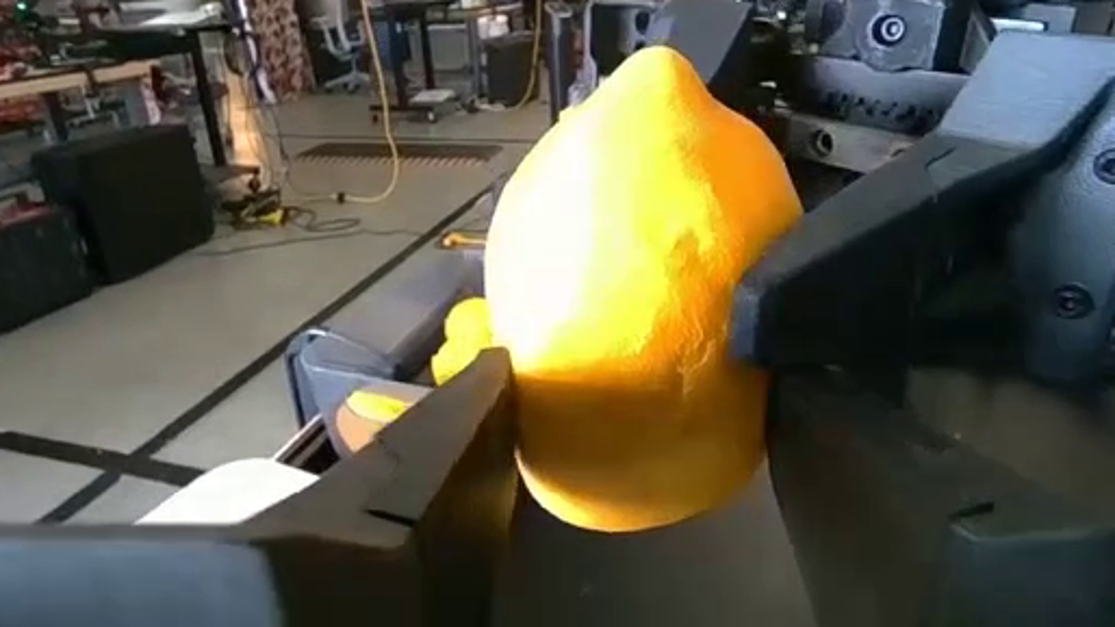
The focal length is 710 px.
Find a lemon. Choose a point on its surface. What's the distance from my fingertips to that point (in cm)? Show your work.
Where the fingertips would meet: at (646, 386), depth ≈ 11.0 cm
Lemon: at (630, 291), depth ≈ 9.4 cm
Forward = object depth - fingertip depth = 9.4 - 11.0 = -1.6 cm
Right of the fingertips ≈ -0.4 cm
Down from the fingertips ≈ -1.5 cm
Straight-line distance = √(forward² + right² + down²) = √((-1.6)² + (-0.4)² + (-1.5)²) = 2.2 cm
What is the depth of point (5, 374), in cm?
237.0
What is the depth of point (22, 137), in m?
3.237
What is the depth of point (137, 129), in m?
3.148
